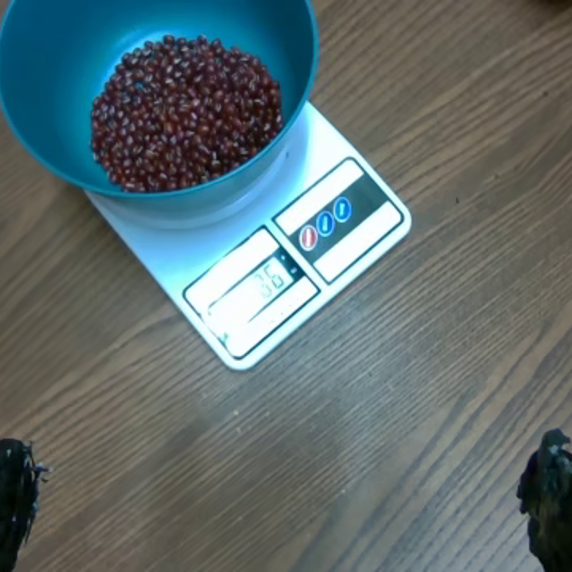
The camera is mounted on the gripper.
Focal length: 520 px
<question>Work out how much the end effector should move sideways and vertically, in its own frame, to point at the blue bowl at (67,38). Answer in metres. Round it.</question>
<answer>0.13 m left and 0.07 m up.</answer>
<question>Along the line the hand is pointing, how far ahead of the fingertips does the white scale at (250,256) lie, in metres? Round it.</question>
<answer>0.23 m.</answer>
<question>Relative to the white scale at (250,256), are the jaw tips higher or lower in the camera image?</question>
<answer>Lower.</answer>
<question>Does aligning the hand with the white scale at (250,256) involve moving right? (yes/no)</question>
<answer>No.</answer>
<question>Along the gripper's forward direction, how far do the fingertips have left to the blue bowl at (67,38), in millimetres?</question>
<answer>269 mm.</answer>
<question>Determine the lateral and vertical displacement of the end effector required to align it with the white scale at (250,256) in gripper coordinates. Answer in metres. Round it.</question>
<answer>0.02 m left and 0.05 m down.</answer>
